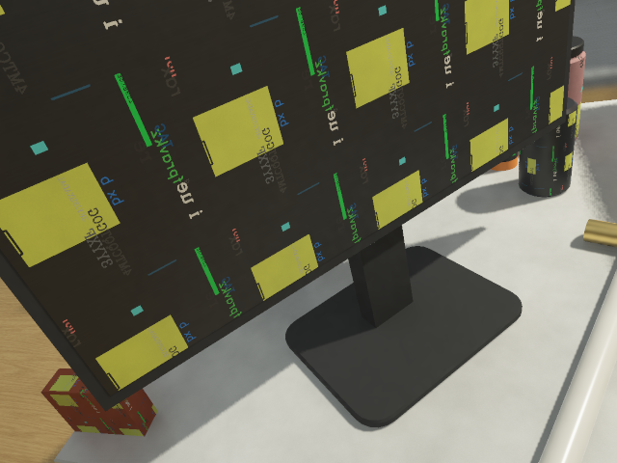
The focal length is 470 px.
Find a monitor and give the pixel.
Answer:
[262,177]

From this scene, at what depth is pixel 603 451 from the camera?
1.184 ft

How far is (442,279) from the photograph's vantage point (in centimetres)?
54.2

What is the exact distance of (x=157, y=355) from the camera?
13.86 inches

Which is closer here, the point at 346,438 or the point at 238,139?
the point at 238,139

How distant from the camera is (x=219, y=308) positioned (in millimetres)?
367

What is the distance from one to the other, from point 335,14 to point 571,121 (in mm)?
396

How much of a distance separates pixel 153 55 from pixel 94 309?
168 mm

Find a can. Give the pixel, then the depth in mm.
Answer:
(549,159), 605 mm

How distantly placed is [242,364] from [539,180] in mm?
454

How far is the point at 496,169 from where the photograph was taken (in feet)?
2.373

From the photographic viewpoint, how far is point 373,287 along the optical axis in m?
0.477

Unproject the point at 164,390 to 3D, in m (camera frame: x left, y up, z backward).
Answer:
(0.159, -0.175, -0.515)

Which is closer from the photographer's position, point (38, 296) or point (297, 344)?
point (38, 296)

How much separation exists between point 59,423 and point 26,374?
1.053ft

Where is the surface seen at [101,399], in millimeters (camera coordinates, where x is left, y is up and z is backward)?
(151, -123, -340)

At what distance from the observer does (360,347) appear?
1.600ft

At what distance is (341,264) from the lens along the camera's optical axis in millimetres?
623

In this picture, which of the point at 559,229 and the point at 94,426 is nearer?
the point at 94,426

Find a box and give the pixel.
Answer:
(91, 413)
